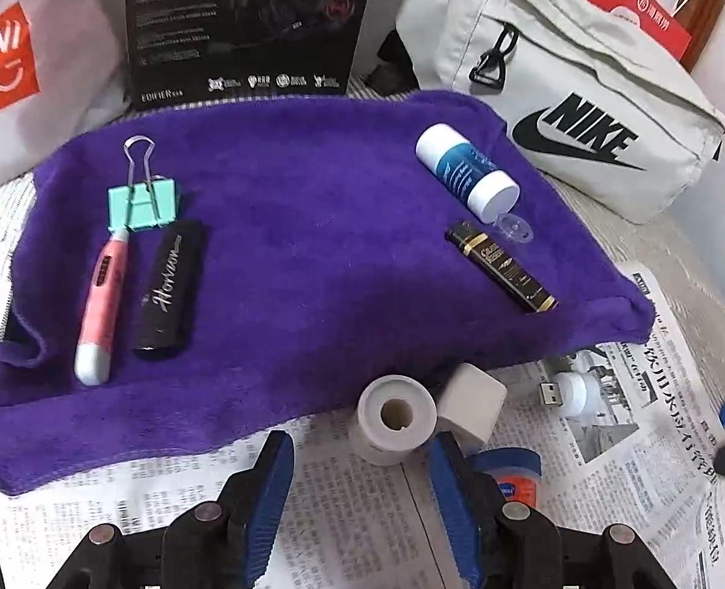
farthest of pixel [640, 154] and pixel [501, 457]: pixel [640, 154]
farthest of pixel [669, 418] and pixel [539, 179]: pixel [539, 179]
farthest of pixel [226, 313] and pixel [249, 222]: pixel [249, 222]
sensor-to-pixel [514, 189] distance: 9 inches
